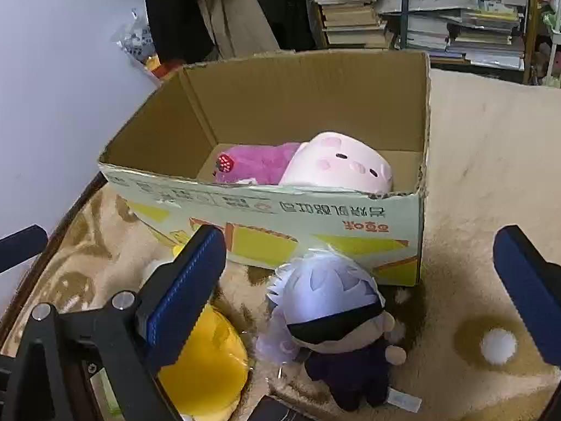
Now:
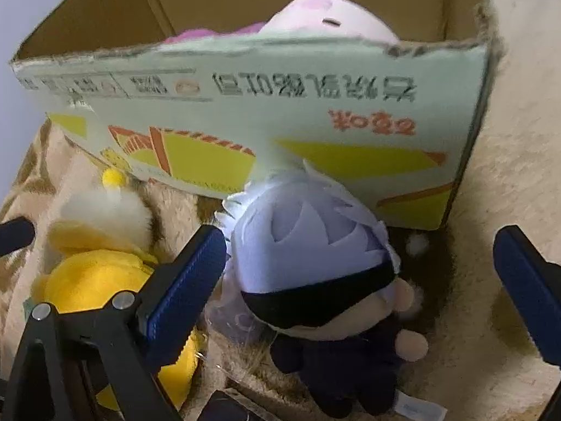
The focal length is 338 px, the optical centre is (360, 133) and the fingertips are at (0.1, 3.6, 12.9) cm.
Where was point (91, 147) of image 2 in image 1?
[162, 228]
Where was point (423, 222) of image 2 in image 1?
[403, 281]
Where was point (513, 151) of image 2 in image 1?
[470, 231]
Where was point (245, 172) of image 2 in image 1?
[290, 251]
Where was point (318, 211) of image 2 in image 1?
[337, 273]
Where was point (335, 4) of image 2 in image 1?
[343, 141]
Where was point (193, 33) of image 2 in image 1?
[243, 154]
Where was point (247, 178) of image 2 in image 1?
[292, 255]
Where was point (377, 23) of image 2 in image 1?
[371, 151]
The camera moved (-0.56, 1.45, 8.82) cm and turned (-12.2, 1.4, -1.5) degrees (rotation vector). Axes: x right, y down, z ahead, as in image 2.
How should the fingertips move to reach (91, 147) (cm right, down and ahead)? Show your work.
In image 1: (162, 228)
Lens distortion: too large to triangulate
Estimated depth ≈ 16.3 cm
Right of the camera ≈ -17.0 cm
Down from the camera ≈ 0.9 cm
From the fingertips = (right, down, depth) - fingertips = (-17.0, 0.9, 16.3) - (0.1, 3.6, 12.9) = (-17.1, -2.7, 3.4) cm
Between the fingers? no
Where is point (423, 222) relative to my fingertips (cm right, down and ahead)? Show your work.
In image 1: (403, 281)
Lens distortion: too large to triangulate
Estimated depth ≈ 15.3 cm
Right of the camera ≈ 3.0 cm
Down from the camera ≈ 4.2 cm
From the fingertips = (right, down, depth) - fingertips = (3.0, 4.2, 15.3) - (0.1, 3.6, 12.9) = (2.9, 0.6, 2.4) cm
Between the fingers? no
